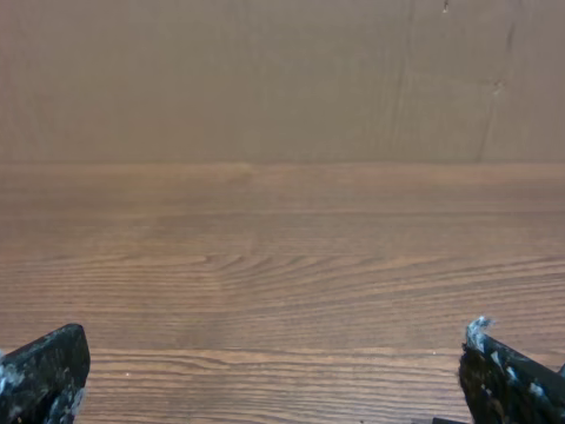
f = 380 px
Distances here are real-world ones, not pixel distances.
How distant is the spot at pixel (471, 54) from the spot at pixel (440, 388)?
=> 0.468 metres
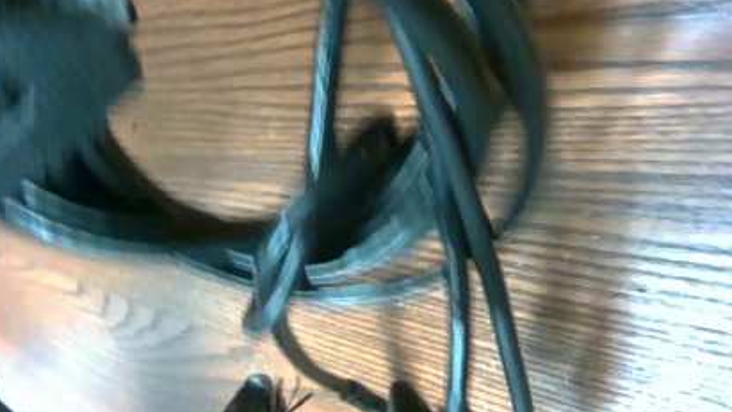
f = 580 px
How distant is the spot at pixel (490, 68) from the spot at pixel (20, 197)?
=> 0.085 metres
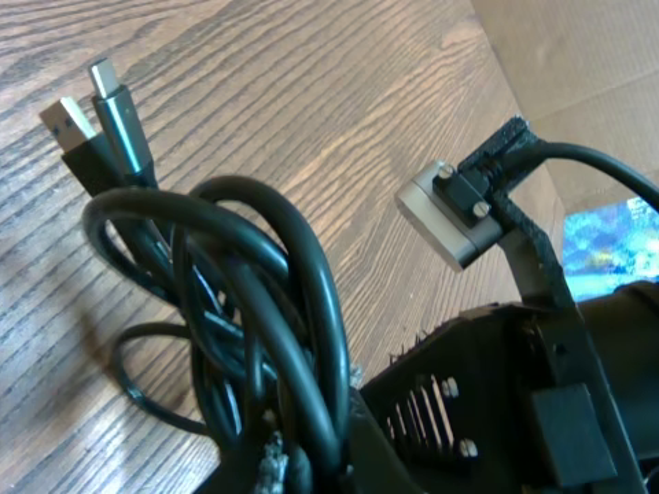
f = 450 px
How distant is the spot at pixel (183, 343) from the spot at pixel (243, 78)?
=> 0.174 metres
